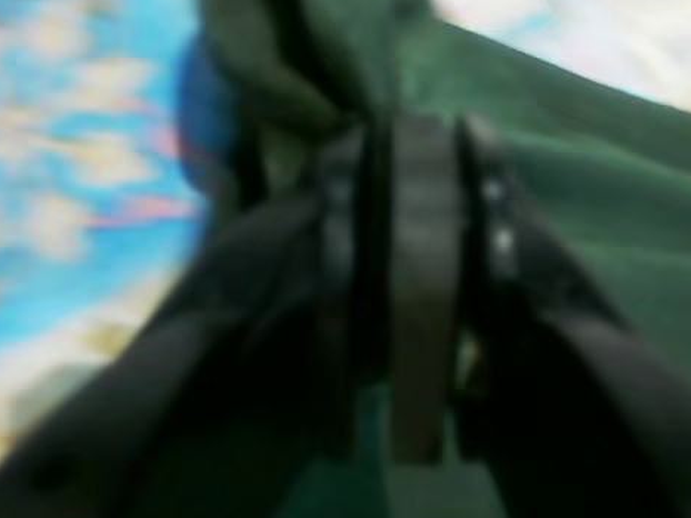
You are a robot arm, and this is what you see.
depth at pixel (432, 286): 95 millimeters
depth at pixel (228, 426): 80 millimeters
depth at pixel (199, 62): 186 millimeters
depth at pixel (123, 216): 183 millimeters
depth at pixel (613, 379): 72 millimeters
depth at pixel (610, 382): 72 millimeters
